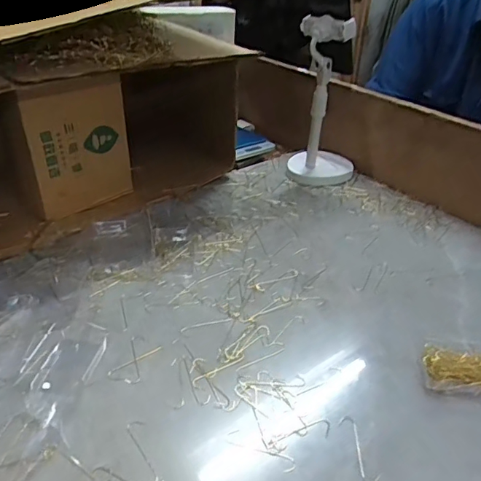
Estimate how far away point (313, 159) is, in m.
0.766
